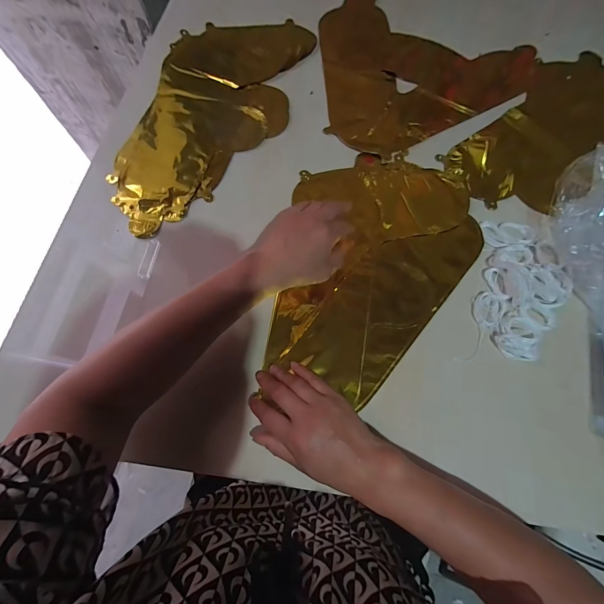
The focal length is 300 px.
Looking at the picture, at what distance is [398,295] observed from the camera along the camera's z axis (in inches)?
15.70

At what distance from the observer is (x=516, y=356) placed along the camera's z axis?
0.367 m

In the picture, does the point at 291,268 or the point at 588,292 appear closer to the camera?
the point at 291,268

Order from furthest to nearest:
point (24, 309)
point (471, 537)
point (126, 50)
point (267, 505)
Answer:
point (126, 50) → point (24, 309) → point (267, 505) → point (471, 537)

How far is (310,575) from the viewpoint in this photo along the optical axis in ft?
0.802

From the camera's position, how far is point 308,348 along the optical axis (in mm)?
370

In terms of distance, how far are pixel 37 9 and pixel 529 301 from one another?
4.300ft

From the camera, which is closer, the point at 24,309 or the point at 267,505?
the point at 267,505

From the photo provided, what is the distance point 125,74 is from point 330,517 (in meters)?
1.206

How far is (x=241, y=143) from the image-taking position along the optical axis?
0.480m

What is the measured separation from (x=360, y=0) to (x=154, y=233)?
0.657 metres

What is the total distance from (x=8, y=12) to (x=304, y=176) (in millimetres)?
1047

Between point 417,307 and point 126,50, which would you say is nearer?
point 417,307

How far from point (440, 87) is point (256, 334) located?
1.798ft

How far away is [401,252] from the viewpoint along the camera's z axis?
42.4 centimetres

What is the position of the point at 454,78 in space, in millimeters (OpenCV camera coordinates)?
(277, -405, 545)

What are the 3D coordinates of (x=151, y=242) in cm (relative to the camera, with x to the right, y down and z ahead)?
(-21.1, -8.4, 42.2)

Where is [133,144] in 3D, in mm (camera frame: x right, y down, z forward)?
(-265, -248, 474)

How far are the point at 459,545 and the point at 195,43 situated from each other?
84.1 cm

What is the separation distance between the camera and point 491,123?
50.9 centimetres

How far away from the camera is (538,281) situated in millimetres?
397

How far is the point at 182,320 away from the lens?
283 millimetres

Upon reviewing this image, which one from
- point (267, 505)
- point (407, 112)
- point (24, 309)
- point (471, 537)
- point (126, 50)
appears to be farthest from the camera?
point (126, 50)
